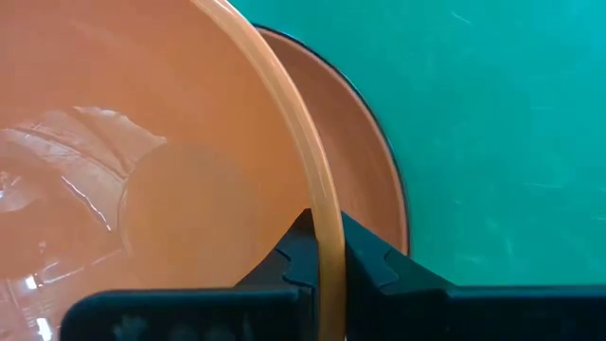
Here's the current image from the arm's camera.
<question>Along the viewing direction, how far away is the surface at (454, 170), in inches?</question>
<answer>Somewhere near 7.1 in.</answer>
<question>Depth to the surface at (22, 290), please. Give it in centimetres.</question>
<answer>The surface at (22, 290) sits about 13.2 cm away.</answer>
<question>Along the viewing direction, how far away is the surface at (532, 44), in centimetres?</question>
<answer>I'd say 17.2 cm.</answer>
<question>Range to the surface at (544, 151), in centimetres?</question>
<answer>16.9 cm from the camera.</answer>
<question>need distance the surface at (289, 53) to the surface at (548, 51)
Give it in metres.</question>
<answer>I'd say 0.147 m.</answer>
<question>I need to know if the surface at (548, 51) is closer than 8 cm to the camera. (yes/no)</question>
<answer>no</answer>
